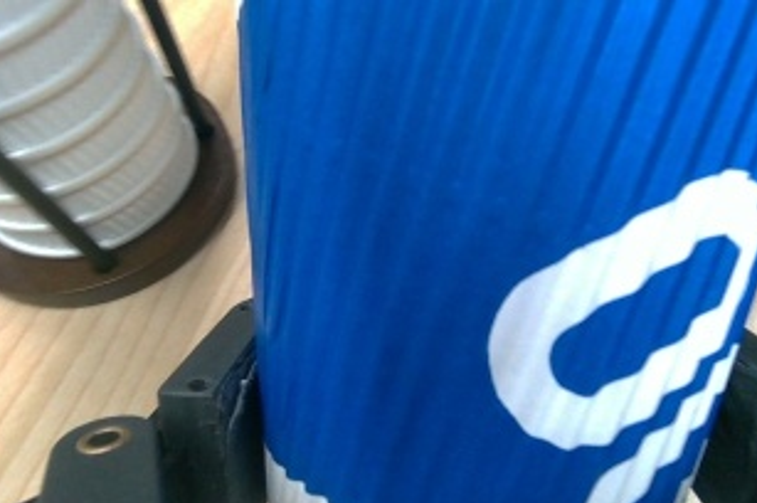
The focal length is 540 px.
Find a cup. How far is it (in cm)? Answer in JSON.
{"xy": [523, 156], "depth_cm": 4.4}
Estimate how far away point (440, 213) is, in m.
0.05
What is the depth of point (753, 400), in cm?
7.1
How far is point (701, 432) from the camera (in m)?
0.06
